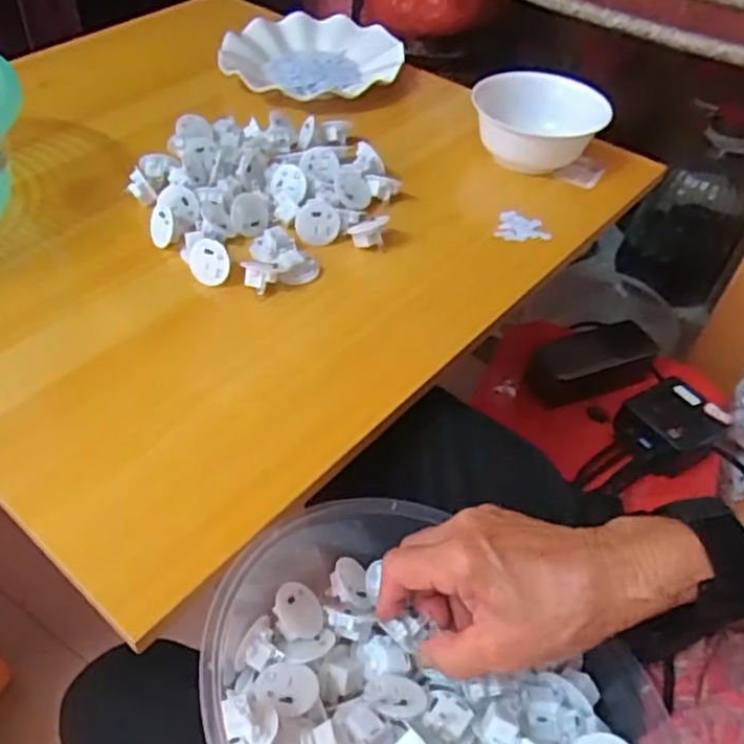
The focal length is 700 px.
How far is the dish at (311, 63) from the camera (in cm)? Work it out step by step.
Edges: (217, 57), (405, 57)
Real size ≈ 19.4 cm
Apparent size = 405 - 217 = 188 px
Depth = focal length · real size / apparent size = 700 · 19.4 / 188 = 72.2 cm
